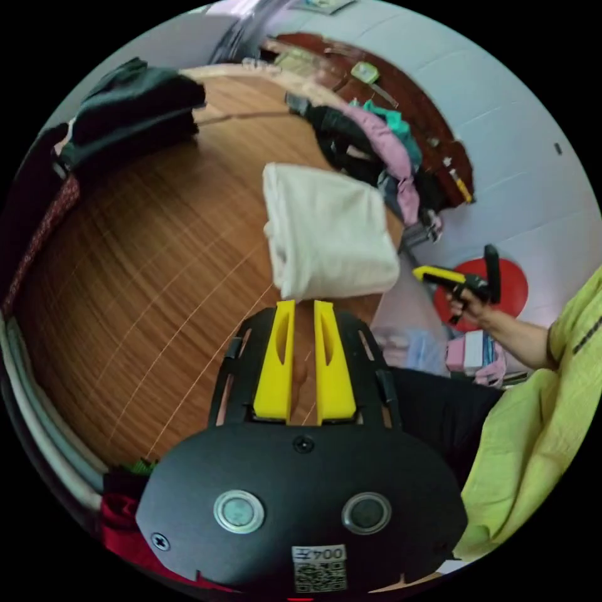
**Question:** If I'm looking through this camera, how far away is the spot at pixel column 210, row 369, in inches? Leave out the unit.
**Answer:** 9.6

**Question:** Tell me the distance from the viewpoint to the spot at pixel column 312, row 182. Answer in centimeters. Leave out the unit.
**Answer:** 32.5

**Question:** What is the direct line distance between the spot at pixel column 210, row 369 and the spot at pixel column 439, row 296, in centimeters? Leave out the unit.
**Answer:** 266.5

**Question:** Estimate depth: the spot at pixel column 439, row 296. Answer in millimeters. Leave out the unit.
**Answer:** 2001

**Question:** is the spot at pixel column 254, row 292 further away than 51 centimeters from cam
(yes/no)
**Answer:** no

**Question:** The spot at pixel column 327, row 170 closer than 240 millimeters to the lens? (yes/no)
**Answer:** no

